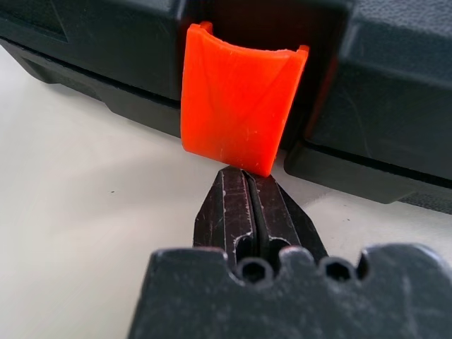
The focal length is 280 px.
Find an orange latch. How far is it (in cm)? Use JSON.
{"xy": [240, 106], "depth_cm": 6.6}
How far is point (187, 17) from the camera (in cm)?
6.3
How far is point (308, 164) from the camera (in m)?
0.086
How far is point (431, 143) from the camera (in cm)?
6.3
